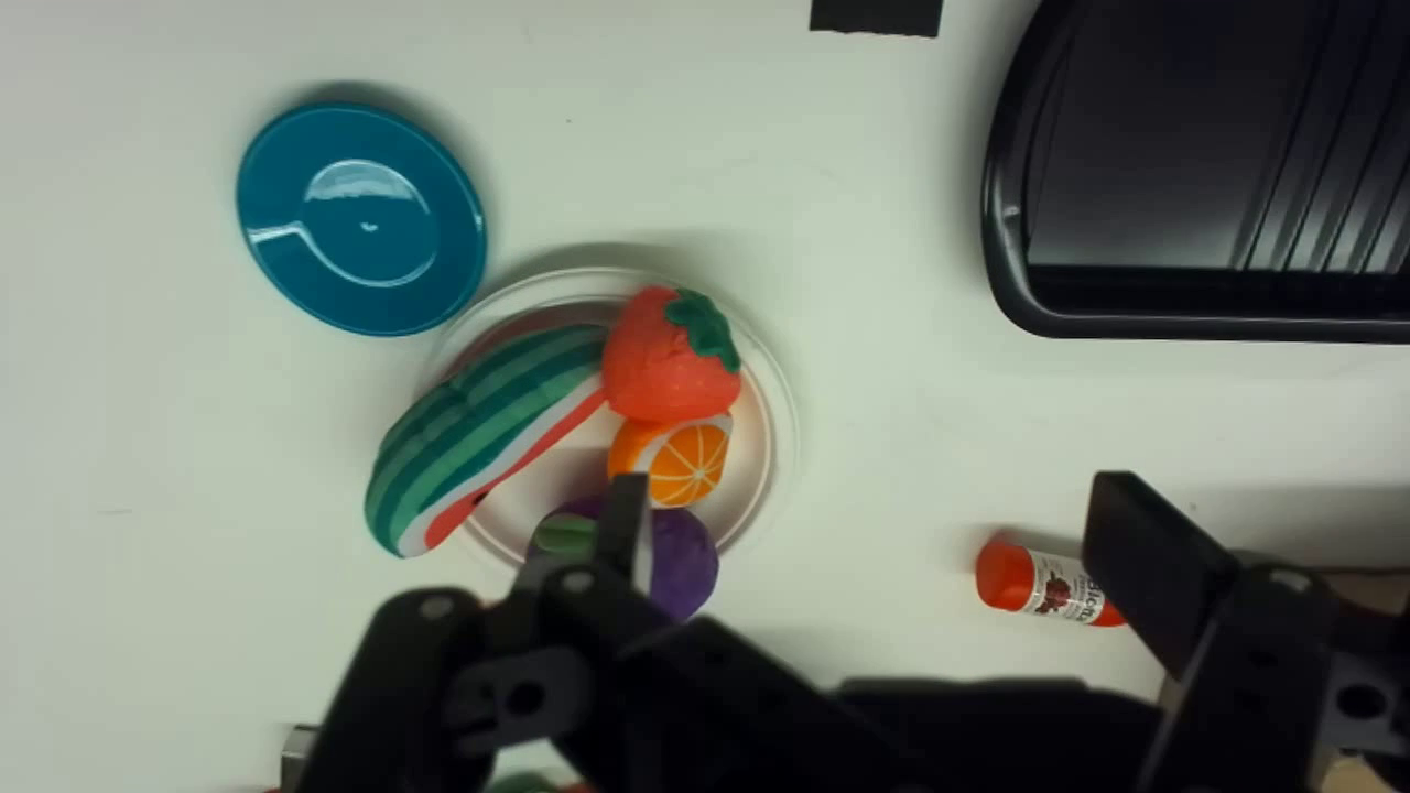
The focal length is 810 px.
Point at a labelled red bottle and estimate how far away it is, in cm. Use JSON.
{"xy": [1052, 583], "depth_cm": 39.8}
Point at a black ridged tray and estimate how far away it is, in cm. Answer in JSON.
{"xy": [1190, 199], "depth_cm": 34.2}
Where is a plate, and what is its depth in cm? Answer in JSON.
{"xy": [760, 442], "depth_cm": 38.5}
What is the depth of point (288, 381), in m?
0.37
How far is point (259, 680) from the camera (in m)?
0.46
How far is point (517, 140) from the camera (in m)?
0.33
